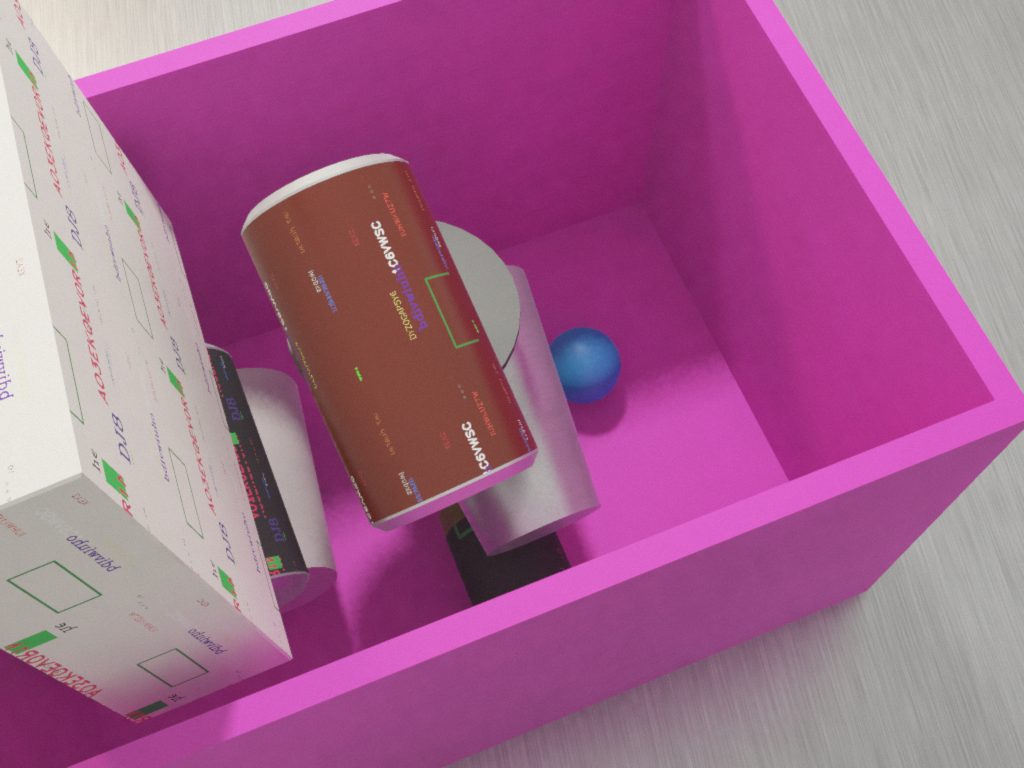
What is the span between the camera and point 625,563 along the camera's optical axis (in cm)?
39.3

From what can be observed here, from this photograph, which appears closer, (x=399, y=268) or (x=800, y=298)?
(x=399, y=268)

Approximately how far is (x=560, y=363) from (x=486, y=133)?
12.1 centimetres

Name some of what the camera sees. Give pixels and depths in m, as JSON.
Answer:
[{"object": "ball", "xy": [585, 364], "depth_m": 0.621}]

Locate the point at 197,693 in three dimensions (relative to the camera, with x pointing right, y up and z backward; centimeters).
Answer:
(-10.6, -10.4, -41.4)

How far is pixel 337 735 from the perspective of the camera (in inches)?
16.74

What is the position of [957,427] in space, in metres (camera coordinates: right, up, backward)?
(0.149, -0.015, -0.412)

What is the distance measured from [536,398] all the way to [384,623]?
153 millimetres

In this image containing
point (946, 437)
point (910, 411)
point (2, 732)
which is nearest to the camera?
point (946, 437)

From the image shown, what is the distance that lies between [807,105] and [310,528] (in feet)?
0.929

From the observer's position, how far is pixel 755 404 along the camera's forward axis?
2.108 ft

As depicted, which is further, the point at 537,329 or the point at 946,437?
the point at 537,329

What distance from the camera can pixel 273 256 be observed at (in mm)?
422

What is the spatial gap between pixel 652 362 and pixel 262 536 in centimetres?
25.9

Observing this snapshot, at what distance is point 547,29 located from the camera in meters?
0.541

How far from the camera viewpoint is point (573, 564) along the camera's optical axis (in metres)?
0.616

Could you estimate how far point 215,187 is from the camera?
0.547 meters

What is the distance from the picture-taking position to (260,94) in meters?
0.506
